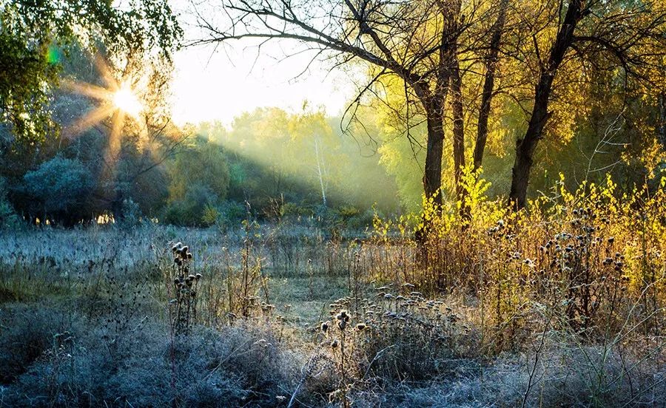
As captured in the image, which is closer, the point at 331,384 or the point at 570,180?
the point at 331,384

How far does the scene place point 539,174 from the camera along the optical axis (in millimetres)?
21797

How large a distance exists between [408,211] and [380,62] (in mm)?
22548

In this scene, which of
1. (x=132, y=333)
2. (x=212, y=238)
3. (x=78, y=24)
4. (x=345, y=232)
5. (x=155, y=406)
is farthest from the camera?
(x=345, y=232)

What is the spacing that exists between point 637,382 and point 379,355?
1584 mm

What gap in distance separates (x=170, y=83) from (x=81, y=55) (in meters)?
6.49

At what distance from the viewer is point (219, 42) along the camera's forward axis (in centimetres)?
686

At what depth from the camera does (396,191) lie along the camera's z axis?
33406 millimetres

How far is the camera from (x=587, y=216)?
5199 millimetres

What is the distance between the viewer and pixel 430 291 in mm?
7043

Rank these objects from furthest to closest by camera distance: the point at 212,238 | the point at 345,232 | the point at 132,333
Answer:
the point at 345,232
the point at 212,238
the point at 132,333

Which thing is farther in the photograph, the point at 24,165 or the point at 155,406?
the point at 24,165

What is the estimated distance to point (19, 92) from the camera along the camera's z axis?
6602 millimetres

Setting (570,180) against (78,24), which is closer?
(78,24)

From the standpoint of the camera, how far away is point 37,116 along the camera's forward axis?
23.0 feet

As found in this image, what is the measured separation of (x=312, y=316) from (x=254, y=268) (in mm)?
869

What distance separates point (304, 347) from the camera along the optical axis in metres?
4.29

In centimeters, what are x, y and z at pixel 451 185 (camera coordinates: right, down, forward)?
(282, -45, 1293)

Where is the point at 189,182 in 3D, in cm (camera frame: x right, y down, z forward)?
(-698, -102, 2641)

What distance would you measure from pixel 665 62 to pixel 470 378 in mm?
9750

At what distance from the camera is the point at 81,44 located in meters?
7.43

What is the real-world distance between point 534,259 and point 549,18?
3.93 m

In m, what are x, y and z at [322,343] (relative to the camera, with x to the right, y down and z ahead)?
(-0.08, 0.98, 3.81)
